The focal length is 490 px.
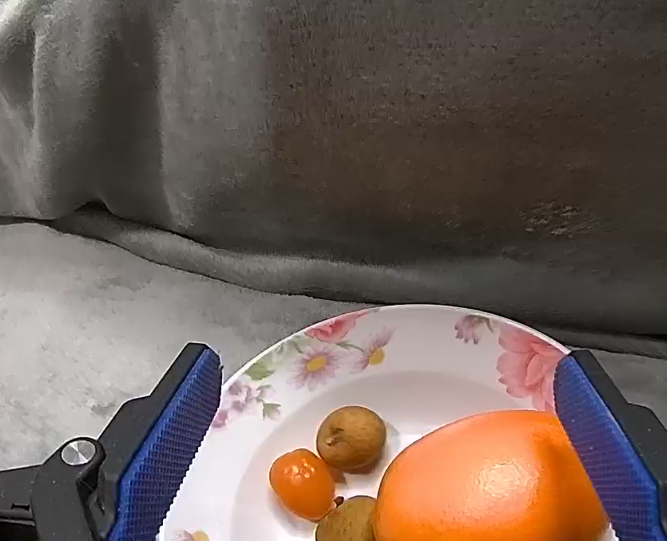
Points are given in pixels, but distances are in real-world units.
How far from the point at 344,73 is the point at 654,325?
16.9cm

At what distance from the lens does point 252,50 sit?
0.154 metres

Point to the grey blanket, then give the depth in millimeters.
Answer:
[77,357], 265 millimeters

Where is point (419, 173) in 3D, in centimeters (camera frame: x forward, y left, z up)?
(17.6, -3.1, 3.5)

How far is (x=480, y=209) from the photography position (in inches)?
7.19

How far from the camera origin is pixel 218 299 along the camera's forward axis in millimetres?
271

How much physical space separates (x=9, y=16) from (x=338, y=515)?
0.282 m

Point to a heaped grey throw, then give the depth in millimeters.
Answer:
(460, 77), 137 millimeters

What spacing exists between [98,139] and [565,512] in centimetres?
27.0

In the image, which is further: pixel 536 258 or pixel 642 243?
pixel 536 258

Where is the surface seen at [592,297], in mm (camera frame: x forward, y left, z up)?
(191, -111, -14)

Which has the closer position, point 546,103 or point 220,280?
point 546,103

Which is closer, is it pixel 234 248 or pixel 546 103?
pixel 546 103

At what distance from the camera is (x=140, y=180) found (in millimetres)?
278

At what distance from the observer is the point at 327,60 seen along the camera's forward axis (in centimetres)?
14.7

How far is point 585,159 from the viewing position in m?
0.143

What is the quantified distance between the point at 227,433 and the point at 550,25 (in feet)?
0.606

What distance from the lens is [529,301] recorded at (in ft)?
0.688

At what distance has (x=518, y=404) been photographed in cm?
17.7
